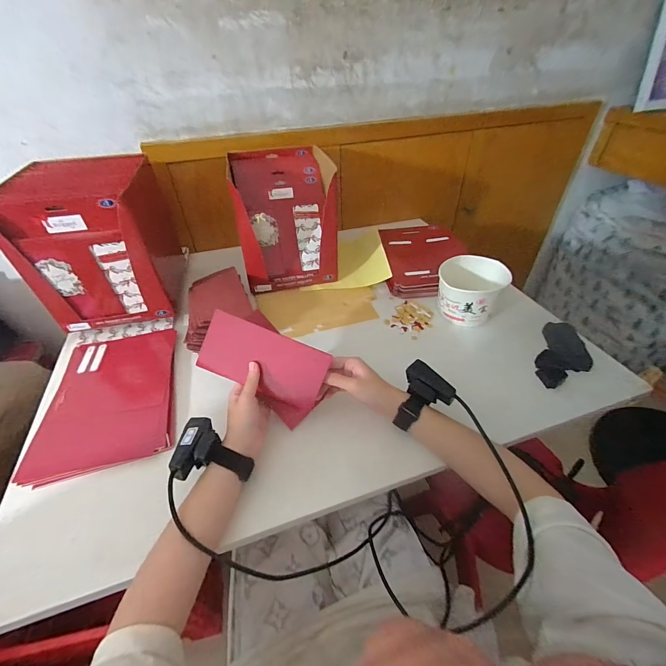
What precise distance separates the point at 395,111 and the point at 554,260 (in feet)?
3.04

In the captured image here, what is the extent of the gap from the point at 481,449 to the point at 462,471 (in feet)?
0.15

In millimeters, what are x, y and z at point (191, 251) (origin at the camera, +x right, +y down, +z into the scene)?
(-382, -219, 878)

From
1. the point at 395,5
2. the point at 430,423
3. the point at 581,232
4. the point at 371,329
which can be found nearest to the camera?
the point at 430,423

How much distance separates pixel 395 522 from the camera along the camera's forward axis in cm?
52.4

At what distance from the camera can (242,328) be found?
17.75 inches

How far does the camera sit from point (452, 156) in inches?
38.43

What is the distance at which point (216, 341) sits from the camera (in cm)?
45.0

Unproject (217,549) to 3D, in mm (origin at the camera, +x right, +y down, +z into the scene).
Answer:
(-126, 236, 355)

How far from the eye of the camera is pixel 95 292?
0.66 metres

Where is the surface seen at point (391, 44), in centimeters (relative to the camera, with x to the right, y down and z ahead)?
(13.6, -67.4, 75.8)

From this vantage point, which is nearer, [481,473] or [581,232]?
[481,473]

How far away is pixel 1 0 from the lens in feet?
1.89

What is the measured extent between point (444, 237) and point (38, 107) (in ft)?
3.08

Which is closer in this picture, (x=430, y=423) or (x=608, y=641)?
(x=608, y=641)

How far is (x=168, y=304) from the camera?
636 mm

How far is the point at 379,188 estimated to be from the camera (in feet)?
3.19

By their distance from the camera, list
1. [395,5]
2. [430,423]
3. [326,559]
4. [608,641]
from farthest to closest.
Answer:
1. [395,5]
2. [326,559]
3. [430,423]
4. [608,641]

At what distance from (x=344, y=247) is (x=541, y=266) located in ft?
3.18

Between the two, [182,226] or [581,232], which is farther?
[581,232]

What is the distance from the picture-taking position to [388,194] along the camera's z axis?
98.5cm

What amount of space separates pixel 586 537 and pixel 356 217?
0.93m

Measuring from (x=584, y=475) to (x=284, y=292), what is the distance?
1066 mm
